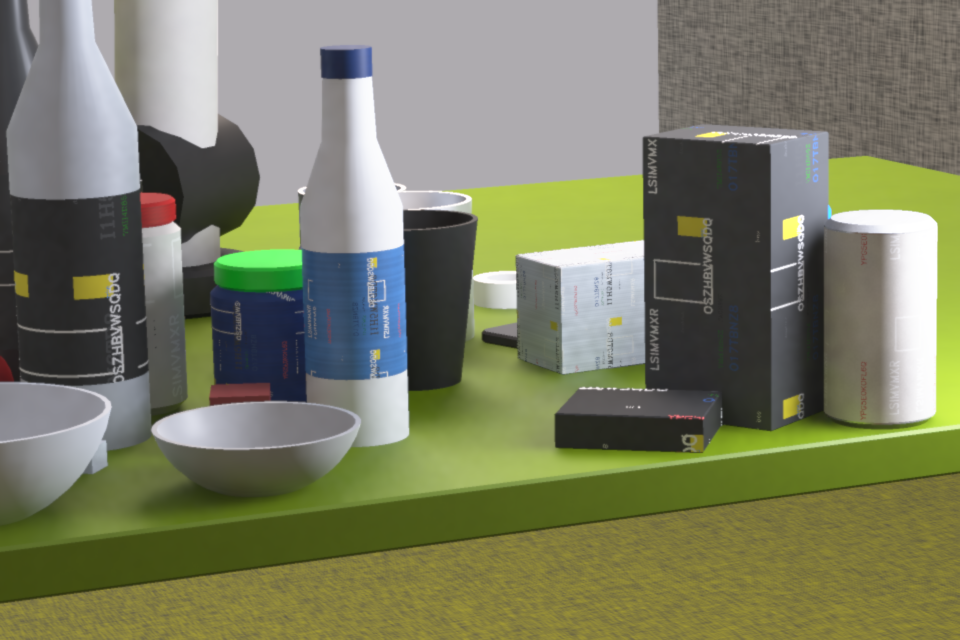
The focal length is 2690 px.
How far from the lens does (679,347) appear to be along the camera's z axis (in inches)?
63.69

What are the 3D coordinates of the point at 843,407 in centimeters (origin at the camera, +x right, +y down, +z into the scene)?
(21.5, 5.2, 159.2)

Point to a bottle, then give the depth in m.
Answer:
(354,260), 1.555 m

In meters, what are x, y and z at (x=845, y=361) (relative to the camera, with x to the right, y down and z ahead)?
(0.215, 0.024, 1.586)

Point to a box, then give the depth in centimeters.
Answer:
(737,268), 158.4 centimeters

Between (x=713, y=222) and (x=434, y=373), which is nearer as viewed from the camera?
(x=713, y=222)

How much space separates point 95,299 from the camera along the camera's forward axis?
1.564 m

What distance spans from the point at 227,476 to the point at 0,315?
11.74 inches

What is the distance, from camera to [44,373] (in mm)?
1574

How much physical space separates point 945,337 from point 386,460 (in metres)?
0.489

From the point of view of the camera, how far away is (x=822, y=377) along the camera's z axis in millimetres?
1633

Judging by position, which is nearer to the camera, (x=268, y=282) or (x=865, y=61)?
(x=268, y=282)

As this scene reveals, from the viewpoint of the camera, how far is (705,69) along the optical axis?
686.9 centimetres

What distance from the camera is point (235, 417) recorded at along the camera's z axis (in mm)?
1536

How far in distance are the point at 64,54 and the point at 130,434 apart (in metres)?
0.226

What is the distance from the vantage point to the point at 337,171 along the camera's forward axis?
1.555m

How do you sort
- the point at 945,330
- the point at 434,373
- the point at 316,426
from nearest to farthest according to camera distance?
the point at 316,426 < the point at 434,373 < the point at 945,330

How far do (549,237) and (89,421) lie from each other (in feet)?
3.107

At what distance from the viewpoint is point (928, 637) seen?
3.455m
